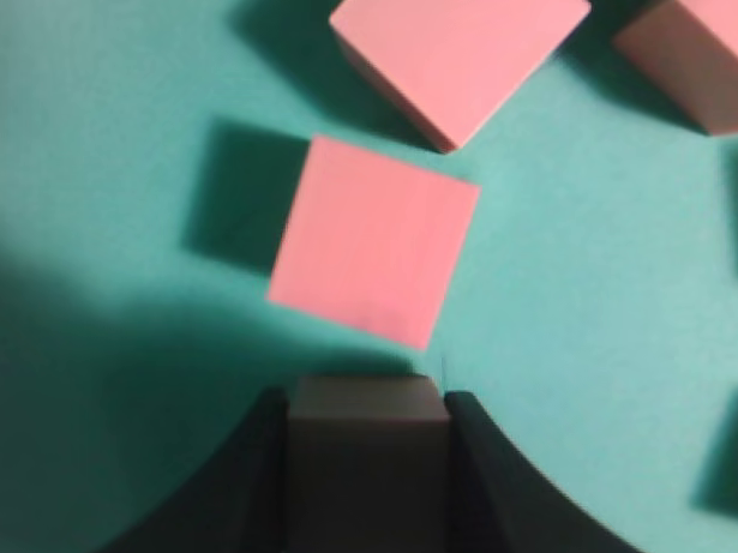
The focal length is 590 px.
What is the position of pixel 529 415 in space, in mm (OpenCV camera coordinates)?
(37, 32, 135)

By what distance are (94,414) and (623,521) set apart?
0.408 feet

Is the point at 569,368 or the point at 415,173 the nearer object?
the point at 415,173

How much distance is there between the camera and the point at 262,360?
0.442 ft

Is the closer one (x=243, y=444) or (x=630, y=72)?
(x=243, y=444)

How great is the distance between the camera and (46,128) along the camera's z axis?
0.13m

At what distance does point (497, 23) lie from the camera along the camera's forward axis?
94mm

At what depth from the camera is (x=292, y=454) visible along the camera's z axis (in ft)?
0.33

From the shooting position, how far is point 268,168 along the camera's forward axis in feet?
0.42

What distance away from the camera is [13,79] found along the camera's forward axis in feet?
0.42

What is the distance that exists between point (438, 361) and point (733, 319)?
0.214ft

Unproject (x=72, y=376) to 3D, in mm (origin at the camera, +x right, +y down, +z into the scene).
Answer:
(-68, 23, 137)

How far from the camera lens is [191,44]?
12.5cm

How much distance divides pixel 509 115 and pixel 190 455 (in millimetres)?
105

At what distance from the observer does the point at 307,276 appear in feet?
0.33

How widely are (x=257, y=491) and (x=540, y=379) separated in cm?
7.2

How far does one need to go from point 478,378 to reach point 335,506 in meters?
0.05

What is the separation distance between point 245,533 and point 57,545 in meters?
0.09

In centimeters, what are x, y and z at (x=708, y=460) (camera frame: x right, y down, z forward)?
(7.6, 4.1, 13.5)

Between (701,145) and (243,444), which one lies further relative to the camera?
(701,145)

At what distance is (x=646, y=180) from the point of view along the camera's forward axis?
0.417 ft
